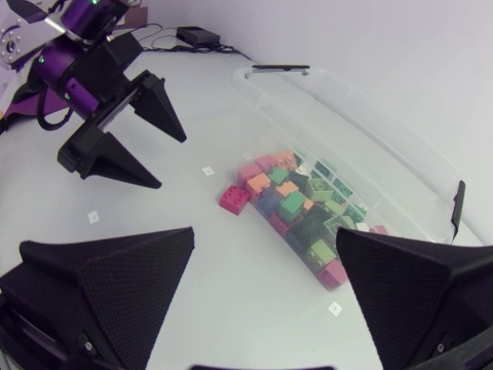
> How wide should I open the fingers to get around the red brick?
approximately 3.5cm
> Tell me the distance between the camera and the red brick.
approximately 32.2cm
